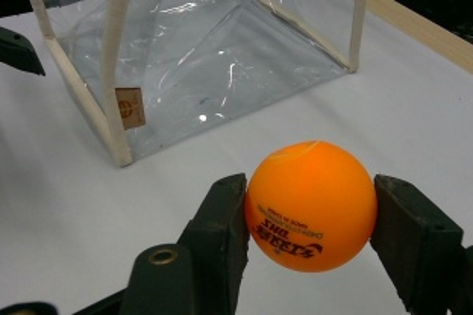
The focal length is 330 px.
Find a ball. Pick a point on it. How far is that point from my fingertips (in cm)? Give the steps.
Where the fingertips would meet: pixel (309, 200), depth ≈ 11.2 cm
Ball: pixel (311, 205), depth ≈ 7.3 cm
Forward = object depth − fingertip depth = 7.3 − 11.2 = -3.9 cm
Right of the fingertips ≈ -0.3 cm
Down from the fingertips ≈ -0.1 cm
Straight-line distance = √(forward² + right² + down²) = √((-3.9)² + (-0.3)² + (-0.1)²) = 3.9 cm
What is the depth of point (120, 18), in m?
0.20
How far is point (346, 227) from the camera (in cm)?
7.5
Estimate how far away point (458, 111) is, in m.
0.32
